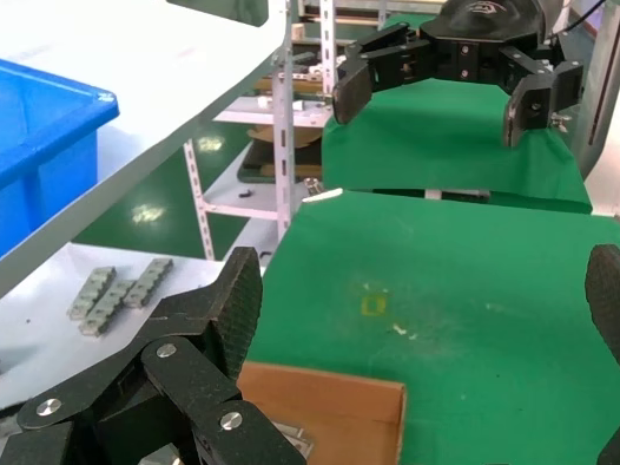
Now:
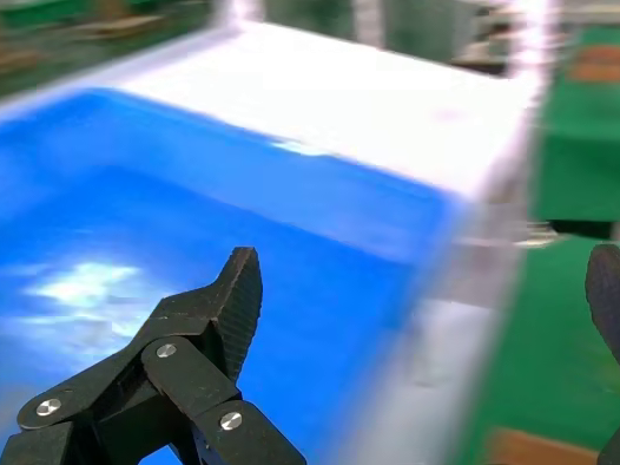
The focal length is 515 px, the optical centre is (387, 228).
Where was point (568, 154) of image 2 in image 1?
[368, 125]
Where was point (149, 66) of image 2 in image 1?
out of view
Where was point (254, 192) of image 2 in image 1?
out of view
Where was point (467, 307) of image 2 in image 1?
hidden
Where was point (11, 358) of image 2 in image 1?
out of view
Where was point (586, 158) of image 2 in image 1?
[384, 129]
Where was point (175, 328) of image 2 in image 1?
on the gripper
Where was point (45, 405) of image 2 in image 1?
on the gripper
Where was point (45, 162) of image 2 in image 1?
out of view
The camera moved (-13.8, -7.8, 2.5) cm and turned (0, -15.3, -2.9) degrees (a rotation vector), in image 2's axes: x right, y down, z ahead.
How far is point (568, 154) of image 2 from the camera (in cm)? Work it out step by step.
In image 1: (368, 125)
Lens distortion: small
With the camera's turn undone = (368, 125) rotated by (0, 15.3, 2.9) degrees = (513, 125)
Shift in x = 513 - 568 = -55 px
Pixels from centre = 513 - 387 = 126 px
Depth = (focal length * move right - pixels from centre * move ahead) / shift = (515 * (-13.8) - 126 * 2.5) / (-55) = (-7107 - 315) / (-55) = -7422 / (-55) = 134.9 cm
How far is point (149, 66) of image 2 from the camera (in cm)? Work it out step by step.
In image 1: out of view, so can't triangulate
Depth ≈ 65.5 cm
